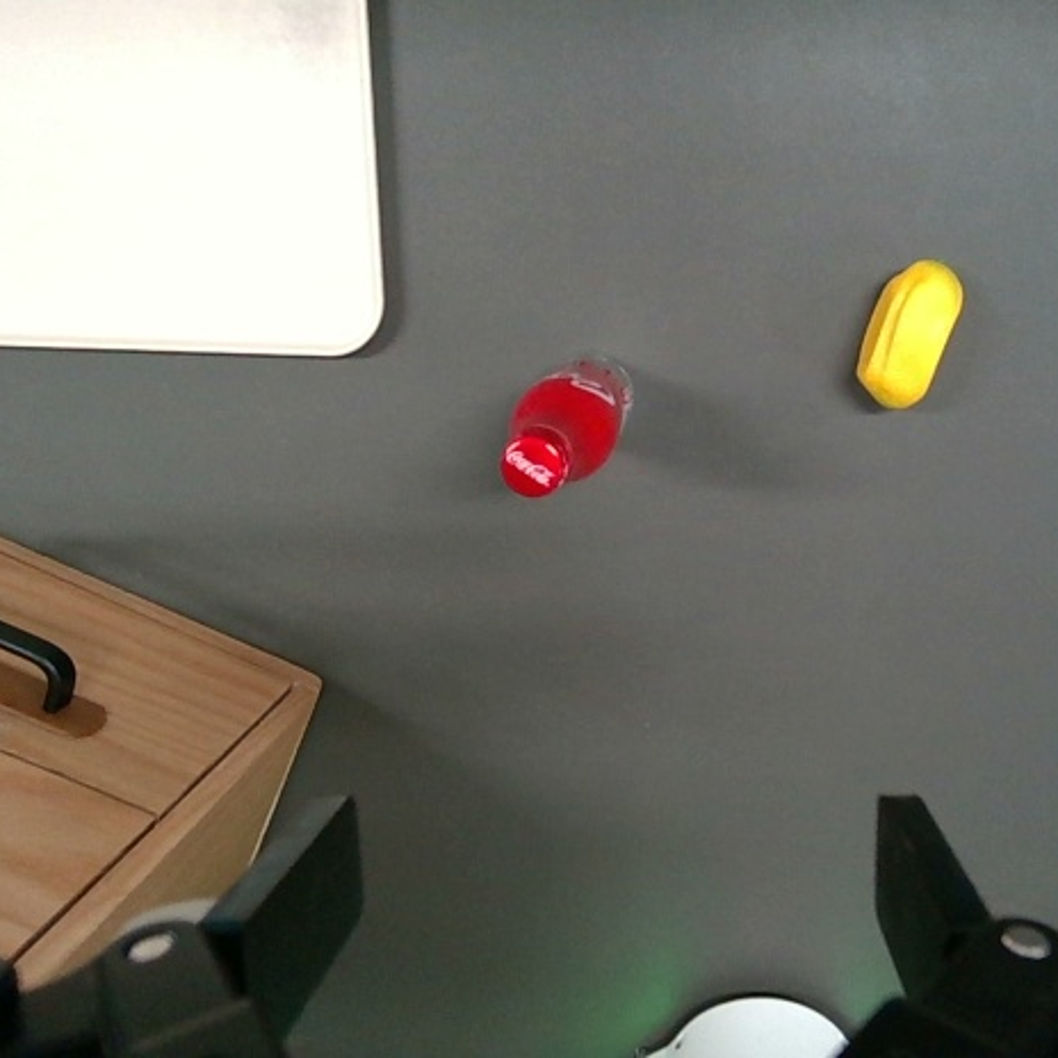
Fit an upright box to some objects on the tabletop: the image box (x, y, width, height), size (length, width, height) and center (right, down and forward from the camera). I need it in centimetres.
red Coca-Cola bottle: [502, 356, 130, 141]; [4.4, 4.2, 18.3]; [2.5, -6.1, 44.3] cm

